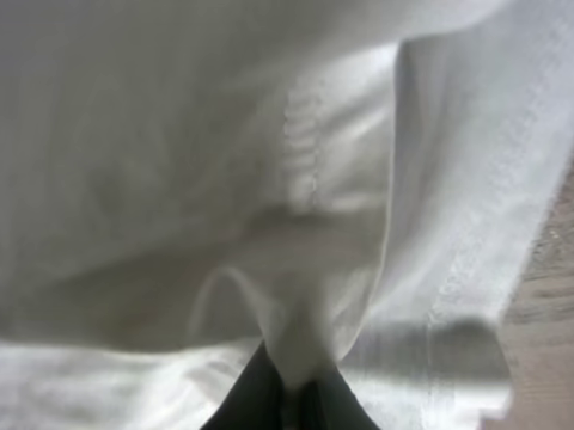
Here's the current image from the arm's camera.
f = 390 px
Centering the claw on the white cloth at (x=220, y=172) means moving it 0.015 meters to the left and 0.045 meters up.
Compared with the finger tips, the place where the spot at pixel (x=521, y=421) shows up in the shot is lower.
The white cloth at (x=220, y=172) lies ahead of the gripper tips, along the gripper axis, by 0.007 meters.
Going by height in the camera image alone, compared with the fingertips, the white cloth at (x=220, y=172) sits higher.
